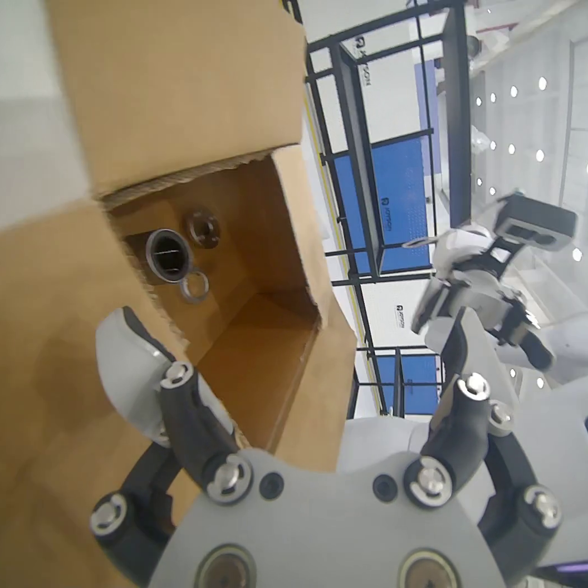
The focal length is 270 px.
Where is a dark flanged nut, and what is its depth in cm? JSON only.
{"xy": [203, 228], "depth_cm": 36.4}
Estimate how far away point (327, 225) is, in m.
3.054
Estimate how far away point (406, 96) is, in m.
2.480
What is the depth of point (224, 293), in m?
0.416
